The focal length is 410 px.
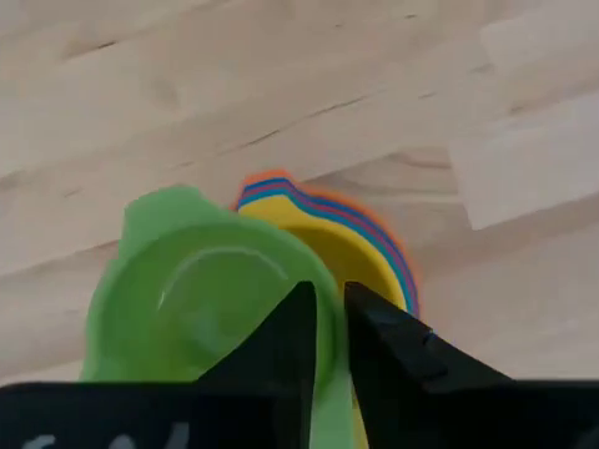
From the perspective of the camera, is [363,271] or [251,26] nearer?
[363,271]

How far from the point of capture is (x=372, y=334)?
8.0 cm

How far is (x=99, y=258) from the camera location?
194 mm

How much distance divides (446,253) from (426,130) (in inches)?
2.34

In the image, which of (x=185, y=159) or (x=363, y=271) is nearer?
(x=363, y=271)

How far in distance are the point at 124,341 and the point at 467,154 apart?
6.55 inches

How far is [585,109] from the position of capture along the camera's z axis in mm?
195

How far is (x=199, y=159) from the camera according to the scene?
19.5cm

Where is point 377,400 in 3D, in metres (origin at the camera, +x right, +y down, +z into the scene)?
(0.015, 0.035, 0.080)

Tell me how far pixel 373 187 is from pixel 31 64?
0.178 meters

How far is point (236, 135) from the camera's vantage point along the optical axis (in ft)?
0.642

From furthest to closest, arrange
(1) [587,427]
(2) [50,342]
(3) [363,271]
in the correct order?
(2) [50,342]
(3) [363,271]
(1) [587,427]

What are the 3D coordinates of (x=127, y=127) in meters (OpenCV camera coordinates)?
(-0.083, -0.047, 0.196)

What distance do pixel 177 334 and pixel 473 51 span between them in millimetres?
184

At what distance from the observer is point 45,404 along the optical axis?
0.035 metres

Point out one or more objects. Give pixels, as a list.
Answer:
- yellow cup (355,255)

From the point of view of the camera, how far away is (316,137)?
0.195m

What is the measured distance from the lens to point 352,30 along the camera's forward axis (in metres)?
0.198
